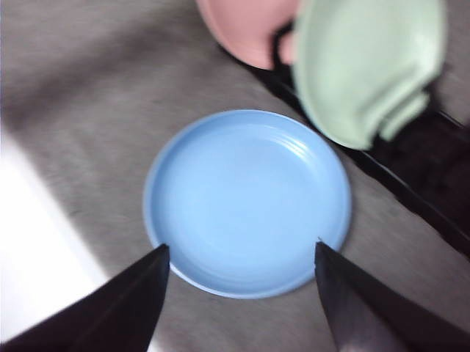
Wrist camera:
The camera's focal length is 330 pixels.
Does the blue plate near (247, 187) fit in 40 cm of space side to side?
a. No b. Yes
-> b
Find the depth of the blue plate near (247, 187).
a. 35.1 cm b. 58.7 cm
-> a
